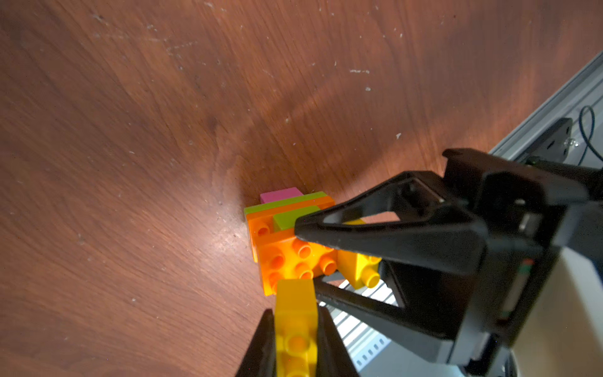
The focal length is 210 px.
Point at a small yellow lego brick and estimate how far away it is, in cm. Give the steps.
Pixel: (296, 312)
Endpoints: (274, 328), (317, 328)
Apparent size = 317 - 274 = 43 px
Real size: about 1.4 cm
Distance from the camera = focal length * real size / apparent size = 210 * 1.4 / 43 = 6.8 cm
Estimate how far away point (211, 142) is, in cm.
14.7
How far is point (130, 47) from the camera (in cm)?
11.7
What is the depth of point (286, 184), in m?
0.18
